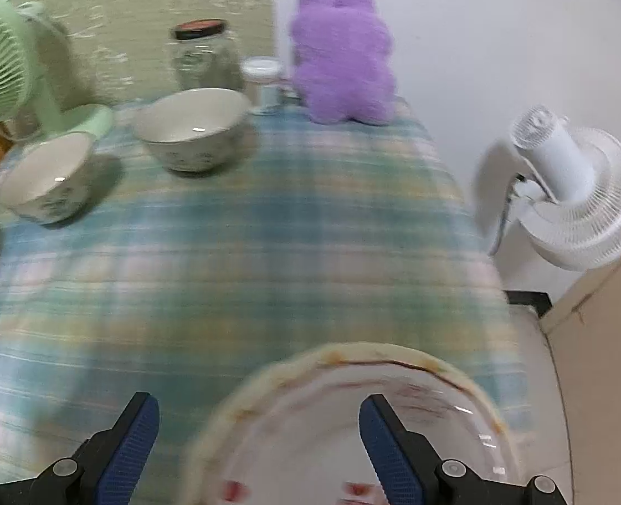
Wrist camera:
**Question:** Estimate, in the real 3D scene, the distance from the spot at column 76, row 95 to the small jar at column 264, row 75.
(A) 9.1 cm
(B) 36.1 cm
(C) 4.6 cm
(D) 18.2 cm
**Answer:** B

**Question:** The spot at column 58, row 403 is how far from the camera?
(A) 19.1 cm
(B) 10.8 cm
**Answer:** A

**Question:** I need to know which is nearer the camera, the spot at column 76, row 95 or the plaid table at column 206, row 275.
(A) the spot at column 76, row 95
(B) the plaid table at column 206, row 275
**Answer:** B

